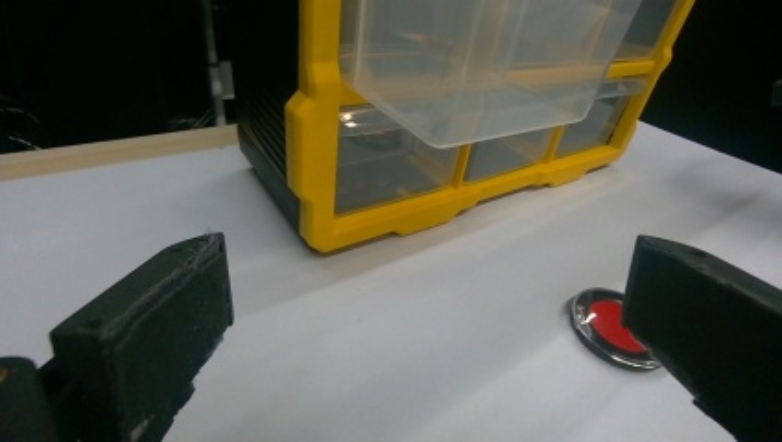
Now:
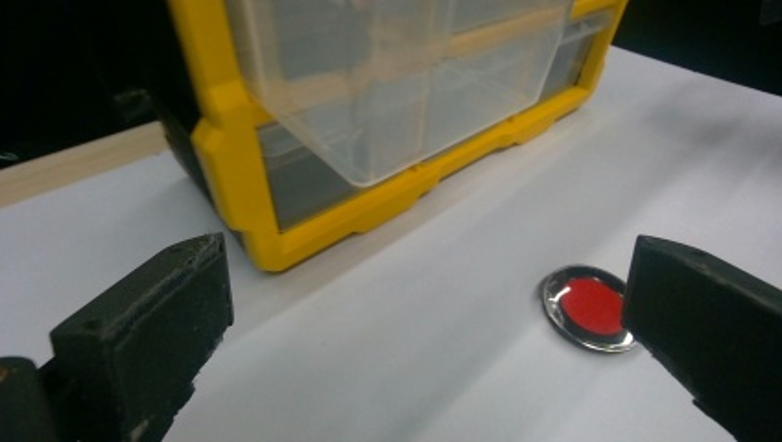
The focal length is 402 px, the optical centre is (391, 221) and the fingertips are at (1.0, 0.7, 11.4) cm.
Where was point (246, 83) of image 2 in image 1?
[341, 70]
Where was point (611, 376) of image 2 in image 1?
[636, 389]
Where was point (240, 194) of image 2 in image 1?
[313, 163]
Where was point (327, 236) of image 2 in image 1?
[372, 229]
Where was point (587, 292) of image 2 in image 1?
[614, 313]
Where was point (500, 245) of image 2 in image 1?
[531, 264]
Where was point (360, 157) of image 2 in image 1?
[439, 132]
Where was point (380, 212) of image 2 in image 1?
[421, 219]
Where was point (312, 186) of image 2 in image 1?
[366, 186]
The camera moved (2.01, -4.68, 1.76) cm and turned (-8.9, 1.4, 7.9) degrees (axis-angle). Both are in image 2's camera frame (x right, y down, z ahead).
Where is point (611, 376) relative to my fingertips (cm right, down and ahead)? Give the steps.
Match in image 1: (636, 389)
Lens distortion: small
Without the rotation = (636, 389) rotated by (8.9, -1.4, -7.9) degrees = (628, 286)
Parallax in y = 286 − 376 = -90 px
Pixels from centre = 286 − 221 = 65 px
Depth = (focal length × move down − pixels from centre × move ahead) / parallax = (402 × (-4.68) − 65 × 1.76) / (-90) = (-1881.36 − 114.4) / (-90) = -1995.76 / (-90) = 22.2 cm
Right of the camera = (x − centre x) × depth / focal length = (611 − 391) × 22.2 / 402 = 12.1 cm
Down from the camera = (y − centre y) × depth / focal length = (376 − 221) × 22.2 / 402 = 8.6 cm
From the fingertips = (right, down, depth) − fingertips = (12.1, 8.6, 22.2) − (1.0, 0.7, 11.4) = (11.1, 7.9, 10.8) cm
Between the fingers? no
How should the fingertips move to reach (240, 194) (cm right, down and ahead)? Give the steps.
Match in image 1: (313, 163)
Lens distortion: small
Without the rotation = (313, 163) rotated by (8.9, -1.4, -7.9) degrees = (288, 110)
Parallax in y = 110 − 194 = -84 px
Pixels from centre = 110 − 221 = -111 px
Depth = (focal length × move down − pixels from centre × move ahead) / parallax = (402 × (-4.68) − (-111) × 1.76) / (-84) = (-1881.36 − (-195.36)) / (-84) = -1686 / (-84) = 20.1 cm
Right of the camera = (x − centre x) × depth / focal length = (240 − 391) × 20.1 / 402 = -7.6 cm
Down from the camera = (y − centre y) × depth / focal length = (194 − 221) × 20.1 / 402 = -1.4 cm
From the fingertips = (right, down, depth) − fingertips = (-7.6, -1.4, 20.1) − (1.0, 0.7, 11.4) = (-8.6, -2.1, 8.7) cm
Between the fingers? no
